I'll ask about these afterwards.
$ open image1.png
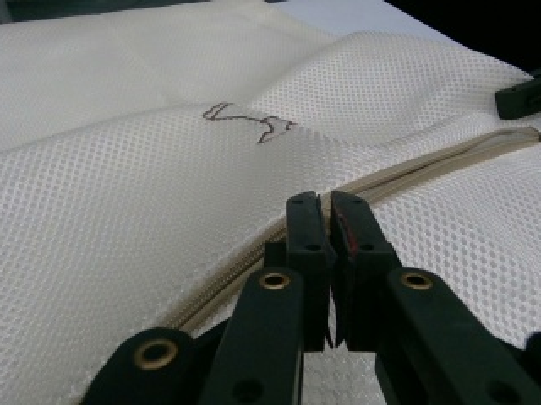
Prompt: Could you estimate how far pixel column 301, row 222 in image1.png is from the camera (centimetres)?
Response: 9.1

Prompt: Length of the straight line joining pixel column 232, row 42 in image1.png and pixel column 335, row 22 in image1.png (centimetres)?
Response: 14.9

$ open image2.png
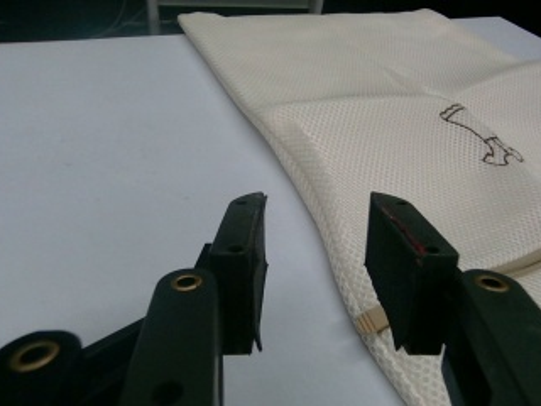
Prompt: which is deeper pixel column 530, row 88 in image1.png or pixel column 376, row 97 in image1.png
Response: pixel column 376, row 97 in image1.png

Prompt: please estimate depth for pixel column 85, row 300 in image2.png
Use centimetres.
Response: 18.5

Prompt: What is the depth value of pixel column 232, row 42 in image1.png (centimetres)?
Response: 37.7

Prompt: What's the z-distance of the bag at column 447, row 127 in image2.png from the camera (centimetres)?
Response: 31.2

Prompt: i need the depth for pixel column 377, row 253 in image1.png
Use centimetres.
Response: 7.4

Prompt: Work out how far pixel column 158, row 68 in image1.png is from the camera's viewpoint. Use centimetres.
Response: 33.5

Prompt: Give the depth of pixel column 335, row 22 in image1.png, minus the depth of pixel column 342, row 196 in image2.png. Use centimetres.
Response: 20.5

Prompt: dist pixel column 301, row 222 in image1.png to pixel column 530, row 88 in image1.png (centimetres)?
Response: 19.2

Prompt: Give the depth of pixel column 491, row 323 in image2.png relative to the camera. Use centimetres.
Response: 5.9

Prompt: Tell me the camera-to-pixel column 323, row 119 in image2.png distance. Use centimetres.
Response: 28.4

